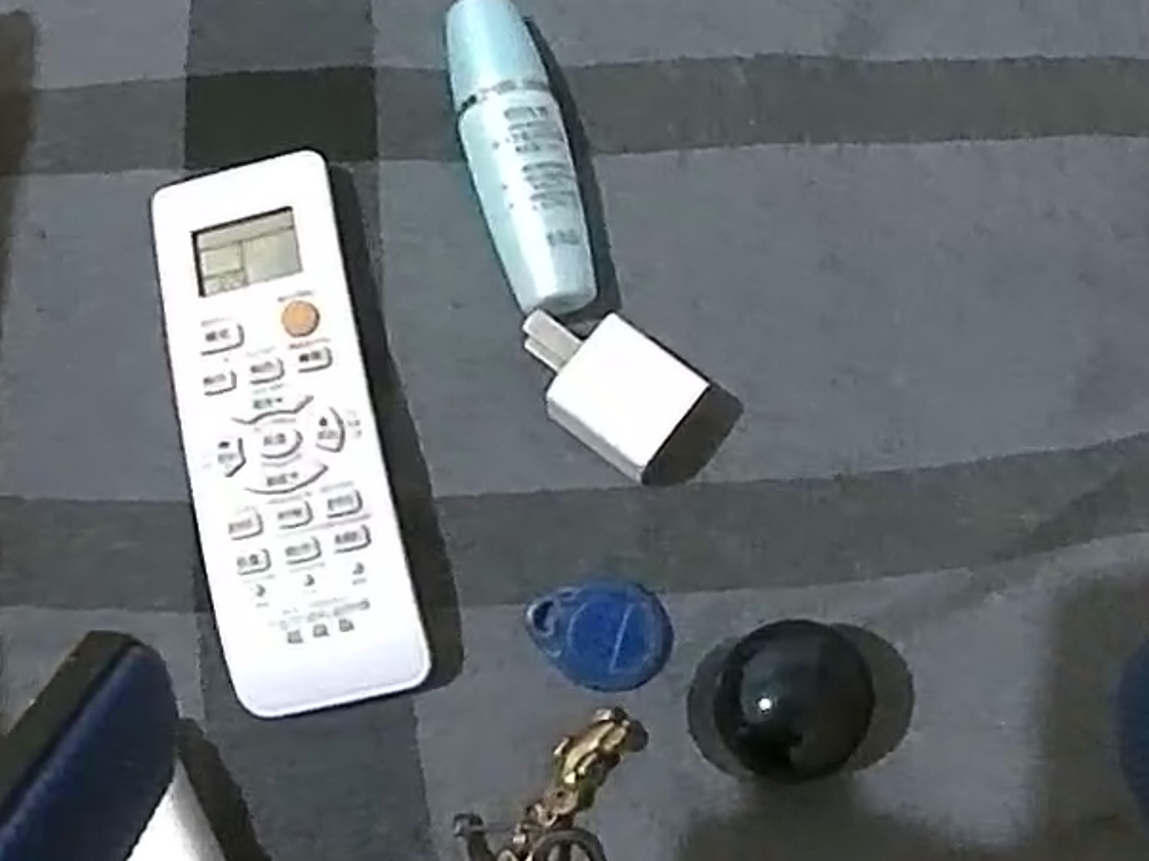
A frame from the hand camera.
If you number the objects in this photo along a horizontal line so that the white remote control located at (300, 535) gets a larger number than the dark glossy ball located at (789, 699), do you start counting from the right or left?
right
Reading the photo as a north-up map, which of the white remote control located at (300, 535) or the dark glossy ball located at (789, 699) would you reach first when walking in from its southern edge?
the dark glossy ball
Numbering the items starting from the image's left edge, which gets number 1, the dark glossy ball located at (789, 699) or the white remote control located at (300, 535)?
the white remote control
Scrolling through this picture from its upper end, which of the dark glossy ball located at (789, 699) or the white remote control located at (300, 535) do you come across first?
the white remote control
